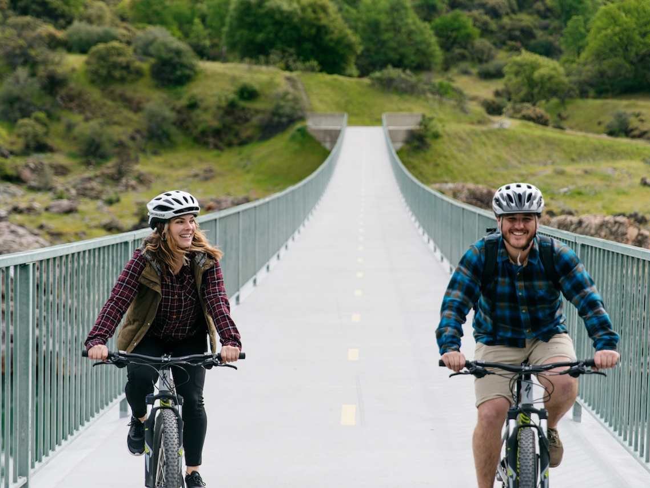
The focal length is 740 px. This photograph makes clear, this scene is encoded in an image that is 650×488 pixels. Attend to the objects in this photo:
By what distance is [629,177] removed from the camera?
53296 millimetres

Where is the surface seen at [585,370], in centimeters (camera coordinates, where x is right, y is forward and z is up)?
(117, 331, -57)

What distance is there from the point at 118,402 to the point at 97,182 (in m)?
54.3

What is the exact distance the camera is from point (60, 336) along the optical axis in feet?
15.9

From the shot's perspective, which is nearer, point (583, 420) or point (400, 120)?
point (583, 420)

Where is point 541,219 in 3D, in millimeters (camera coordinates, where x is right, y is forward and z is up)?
(9357, 31891, 1062)

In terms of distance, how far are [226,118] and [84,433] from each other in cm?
7080

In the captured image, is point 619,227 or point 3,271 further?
point 619,227

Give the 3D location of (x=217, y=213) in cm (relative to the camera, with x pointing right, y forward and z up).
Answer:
(-143, 987, 41)

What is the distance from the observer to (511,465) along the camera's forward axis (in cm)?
331

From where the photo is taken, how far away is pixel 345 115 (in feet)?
227

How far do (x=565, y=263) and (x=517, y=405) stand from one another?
724mm

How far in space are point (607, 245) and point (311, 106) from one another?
73.9 m

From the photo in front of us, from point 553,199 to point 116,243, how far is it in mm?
41622

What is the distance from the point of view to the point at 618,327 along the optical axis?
515 cm

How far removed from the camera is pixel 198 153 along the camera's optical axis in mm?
71500

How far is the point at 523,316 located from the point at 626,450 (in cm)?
209

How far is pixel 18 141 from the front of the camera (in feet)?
224

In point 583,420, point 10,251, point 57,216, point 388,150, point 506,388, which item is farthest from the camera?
point 388,150

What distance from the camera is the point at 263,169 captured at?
62.6m

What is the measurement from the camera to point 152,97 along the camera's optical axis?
259 feet

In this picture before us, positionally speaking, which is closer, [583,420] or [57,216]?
[583,420]

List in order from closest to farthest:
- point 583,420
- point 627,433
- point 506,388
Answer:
point 506,388 → point 627,433 → point 583,420
